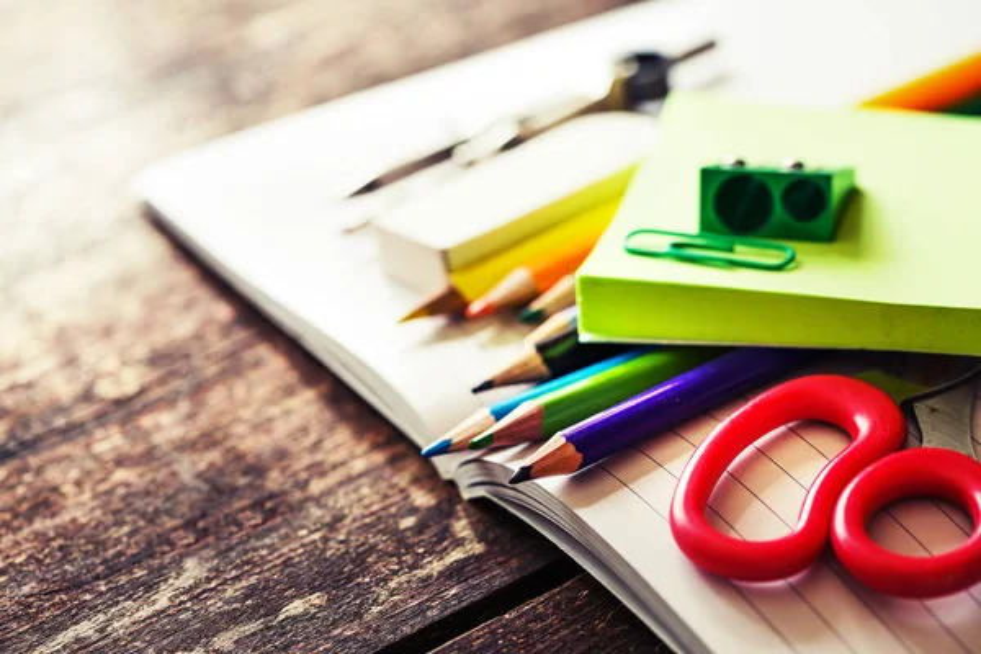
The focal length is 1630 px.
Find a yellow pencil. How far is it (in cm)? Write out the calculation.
Pixel: (512, 260)
Edges: (401, 321), (618, 205)
Size in the image = sqrt((618 - 401)^2 + (321 - 205)^2) = 246 px
True size: about 5.0 cm
Distance from the camera = focal length * true size / size in the image = 1630 * 5.0 / 246 = 33.1 cm
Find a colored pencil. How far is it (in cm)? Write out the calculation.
Pixel: (658, 411)
Edges: (510, 479), (811, 352)
Size in the image = sqrt((811 - 510)^2 + (479 - 352)^2) = 327 px
True size: about 5.7 cm
Distance from the camera = focal length * true size / size in the image = 1630 * 5.7 / 327 = 28.4 cm
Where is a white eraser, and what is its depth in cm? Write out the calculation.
Pixel: (512, 197)
Edges: (381, 259), (656, 128)
Size in the image = sqrt((656 - 381)^2 + (259 - 128)^2) = 305 px
True size: about 6.4 cm
Distance from the camera = focal length * true size / size in the image = 1630 * 6.4 / 305 = 34.2 cm
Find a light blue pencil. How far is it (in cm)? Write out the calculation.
Pixel: (514, 403)
Edges: (422, 452), (646, 347)
Size in the image = sqrt((646 - 422)^2 + (452 - 347)^2) = 247 px
True size: about 4.3 cm
Distance from the camera = focal length * true size / size in the image = 1630 * 4.3 / 247 = 28.4 cm
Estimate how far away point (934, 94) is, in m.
0.356
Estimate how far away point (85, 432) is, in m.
0.330
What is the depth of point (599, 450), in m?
0.276
